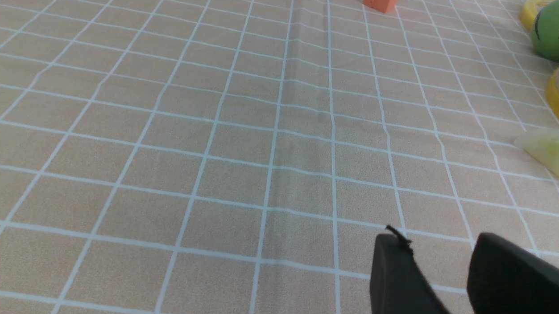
- the point at <43, 21> z distance from camera: 38.8 centimeters.
- camera-to-point at <153, 17> distance: 43.8 centimeters.
- 3D distance between the point at <6, 187> and the point at <153, 17>: 25.7 centimeters.
- the point at <351, 105> vs the point at <370, 246> farther: The point at <351, 105>.
